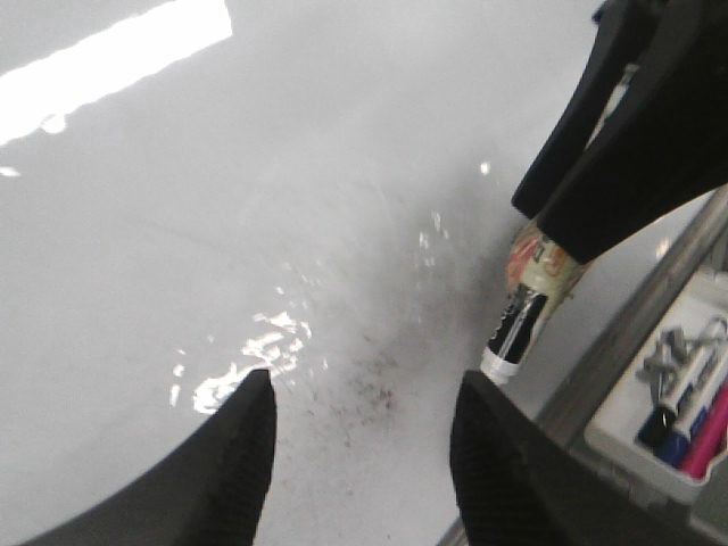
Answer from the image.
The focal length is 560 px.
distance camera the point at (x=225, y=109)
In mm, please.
230 millimeters.
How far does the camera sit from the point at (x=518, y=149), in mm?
Looks like 304 millimeters.
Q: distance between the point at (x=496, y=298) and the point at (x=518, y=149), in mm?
Best guess: 87 millimeters.
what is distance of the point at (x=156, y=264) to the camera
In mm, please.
Maybe 203 millimeters.
